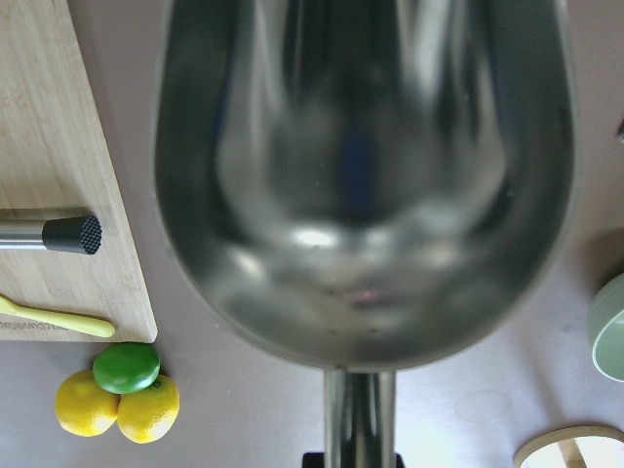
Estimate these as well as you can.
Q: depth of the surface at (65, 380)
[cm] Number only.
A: 49.0
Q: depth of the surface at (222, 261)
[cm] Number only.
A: 10.5
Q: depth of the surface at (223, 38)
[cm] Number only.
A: 11.1
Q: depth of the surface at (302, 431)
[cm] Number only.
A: 58.7
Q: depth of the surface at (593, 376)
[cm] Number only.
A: 51.7
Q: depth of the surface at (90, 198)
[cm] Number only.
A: 36.6
